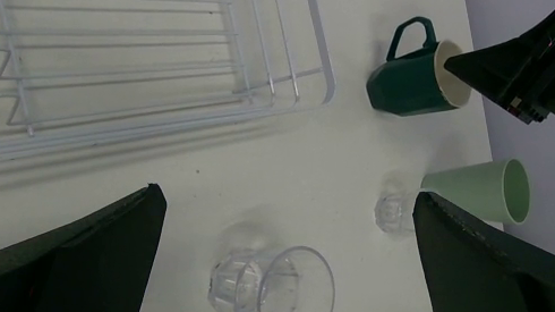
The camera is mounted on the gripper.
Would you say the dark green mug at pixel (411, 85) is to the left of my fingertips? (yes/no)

no

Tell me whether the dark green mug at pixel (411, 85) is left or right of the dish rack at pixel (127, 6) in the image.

right

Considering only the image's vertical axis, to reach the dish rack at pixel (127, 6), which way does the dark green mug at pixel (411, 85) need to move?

up

